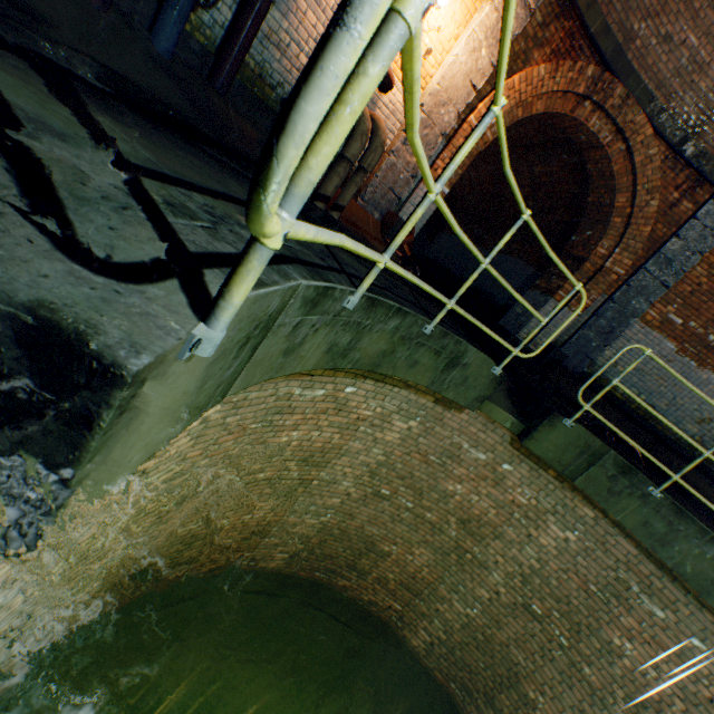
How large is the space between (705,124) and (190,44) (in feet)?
28.1

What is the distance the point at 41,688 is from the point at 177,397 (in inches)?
232

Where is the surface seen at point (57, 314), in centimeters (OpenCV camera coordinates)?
(-52, -7, 62)

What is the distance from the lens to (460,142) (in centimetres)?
602

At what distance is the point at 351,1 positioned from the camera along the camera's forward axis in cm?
41

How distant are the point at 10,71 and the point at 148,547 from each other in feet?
12.9

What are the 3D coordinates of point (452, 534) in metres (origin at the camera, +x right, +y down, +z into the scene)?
(1.59, 2.97, 5.96)

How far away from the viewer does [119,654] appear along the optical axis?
5.44 m

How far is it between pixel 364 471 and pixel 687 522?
4239 millimetres

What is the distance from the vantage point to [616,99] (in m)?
6.19

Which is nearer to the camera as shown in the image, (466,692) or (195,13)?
(195,13)

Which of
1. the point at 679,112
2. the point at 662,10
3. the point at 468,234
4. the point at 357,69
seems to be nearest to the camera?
the point at 357,69

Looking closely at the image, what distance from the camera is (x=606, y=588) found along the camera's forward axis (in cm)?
529

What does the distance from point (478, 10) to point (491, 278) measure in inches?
287

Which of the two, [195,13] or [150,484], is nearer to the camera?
[150,484]

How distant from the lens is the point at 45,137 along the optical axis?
996 millimetres

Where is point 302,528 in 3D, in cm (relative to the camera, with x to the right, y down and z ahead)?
(-85, 270, 563)

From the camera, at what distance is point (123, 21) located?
9.73 feet

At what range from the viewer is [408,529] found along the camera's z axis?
19.7 ft

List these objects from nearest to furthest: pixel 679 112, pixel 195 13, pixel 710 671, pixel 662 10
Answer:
pixel 195 13, pixel 710 671, pixel 662 10, pixel 679 112

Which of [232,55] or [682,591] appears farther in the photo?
[682,591]

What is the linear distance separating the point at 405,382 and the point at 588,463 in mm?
2881

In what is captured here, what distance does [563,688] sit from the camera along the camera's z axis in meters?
5.38
